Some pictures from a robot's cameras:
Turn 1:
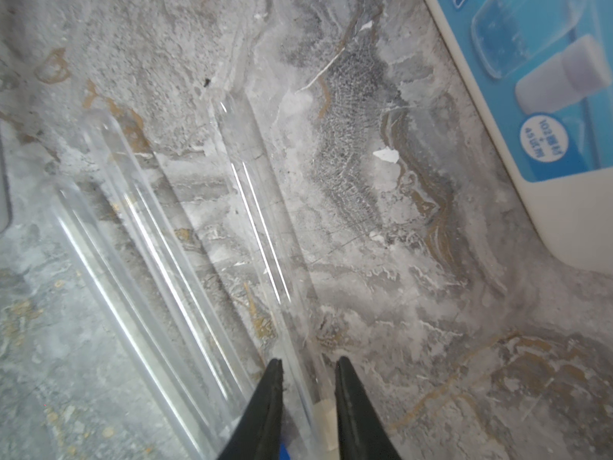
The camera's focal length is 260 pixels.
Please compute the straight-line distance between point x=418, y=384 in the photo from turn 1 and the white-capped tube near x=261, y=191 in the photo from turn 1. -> ~0.11 m.
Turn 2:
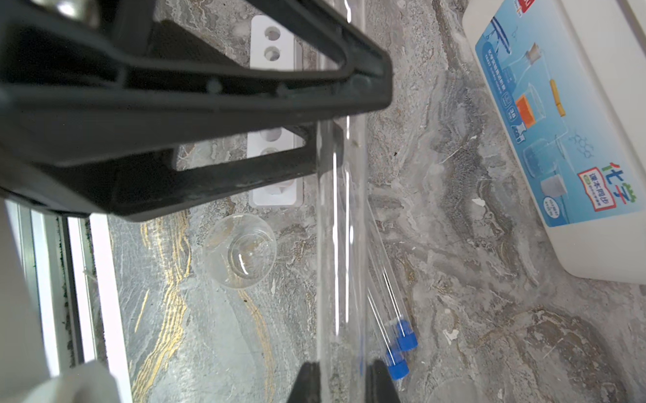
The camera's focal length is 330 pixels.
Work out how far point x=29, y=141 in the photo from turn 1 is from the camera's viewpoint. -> ~0.11 m.
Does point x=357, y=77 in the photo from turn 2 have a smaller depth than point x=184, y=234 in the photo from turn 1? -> Yes.
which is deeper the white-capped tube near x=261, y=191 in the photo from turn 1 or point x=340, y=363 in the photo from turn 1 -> The white-capped tube near x=261, y=191 in the photo from turn 1.
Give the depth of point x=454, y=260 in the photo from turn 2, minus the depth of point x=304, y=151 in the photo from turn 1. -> 0.17 m.
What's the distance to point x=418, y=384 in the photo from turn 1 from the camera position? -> ~0.12 m.
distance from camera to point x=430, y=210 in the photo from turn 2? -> ~0.30 m.
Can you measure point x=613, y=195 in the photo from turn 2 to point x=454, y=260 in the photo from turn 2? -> ~0.13 m.
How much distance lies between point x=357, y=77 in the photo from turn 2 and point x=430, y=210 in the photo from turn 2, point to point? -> ~0.24 m.
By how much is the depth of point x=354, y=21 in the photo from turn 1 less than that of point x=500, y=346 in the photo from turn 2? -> 0.16 m.
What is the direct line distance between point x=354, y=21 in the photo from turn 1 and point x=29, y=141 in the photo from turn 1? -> ~0.16 m.
